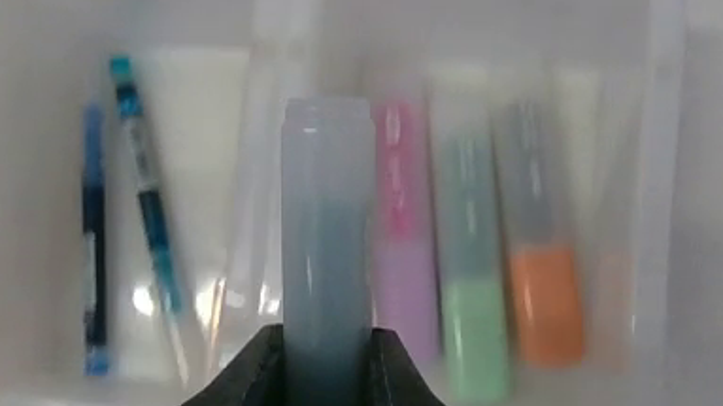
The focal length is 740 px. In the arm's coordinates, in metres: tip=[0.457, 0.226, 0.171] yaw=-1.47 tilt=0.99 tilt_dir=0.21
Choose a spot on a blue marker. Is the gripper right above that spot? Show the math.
Blue marker: pixel (185, 338)
Where the gripper would land: (327, 344)
Error right in the image: about -0.093 m
Error up in the image: about -0.001 m
Image right, in the arm's axes = (cos(yaw), sin(yaw)) = (cos(-1.47), sin(-1.47)) = (0.101, -0.995)
Image up, in the arm's axes = (-sin(yaw), cos(yaw)) = (0.995, 0.101)
Move = error right * image right + error up * image up = -0.093 * (0.101, -0.995) + (-0.001) * (0.995, 0.101) = (-0.010, 0.092) m
Target = tip + move = (0.457, 0.226) + (-0.010, 0.092) = (0.447, 0.318) m
Length of the move = sqrt((-0.010)^2 + 0.092^2) = 0.093 m
Lined up (within 0.02 m)? 0.093 >= 0.02, so no
